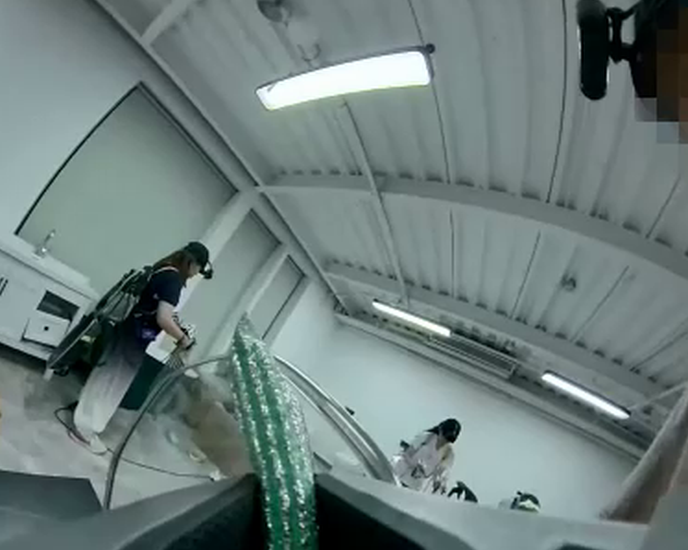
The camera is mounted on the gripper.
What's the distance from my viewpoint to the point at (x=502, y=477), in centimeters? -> 324.3 cm.
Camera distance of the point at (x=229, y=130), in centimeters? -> It's about 261.0 cm away.
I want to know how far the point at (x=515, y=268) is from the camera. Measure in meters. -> 2.557 m.
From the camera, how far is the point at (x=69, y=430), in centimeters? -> The point at (x=69, y=430) sits about 99.6 cm away.
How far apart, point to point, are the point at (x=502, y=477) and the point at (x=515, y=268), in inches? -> Approximately 120.8 in.
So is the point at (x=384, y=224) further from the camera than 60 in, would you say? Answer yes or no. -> yes
